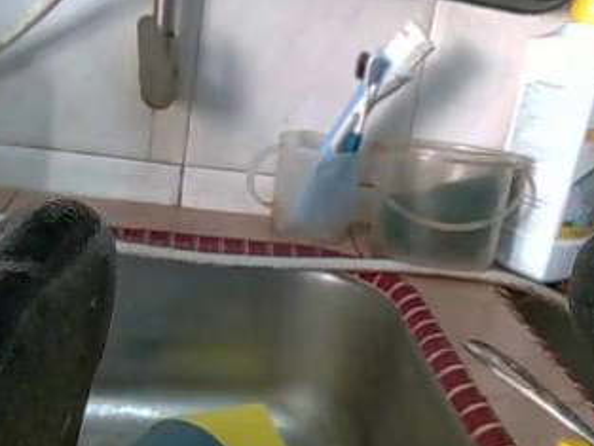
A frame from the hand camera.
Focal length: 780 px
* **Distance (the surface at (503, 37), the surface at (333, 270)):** 10.2 inches
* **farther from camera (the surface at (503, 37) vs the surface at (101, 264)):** the surface at (503, 37)
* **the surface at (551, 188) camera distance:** 23.9 inches
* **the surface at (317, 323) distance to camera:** 24.1 inches
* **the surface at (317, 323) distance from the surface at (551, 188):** 8.5 inches
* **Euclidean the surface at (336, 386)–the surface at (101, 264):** 21.0 inches
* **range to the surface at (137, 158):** 25.8 inches
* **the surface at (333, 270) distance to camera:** 23.8 inches
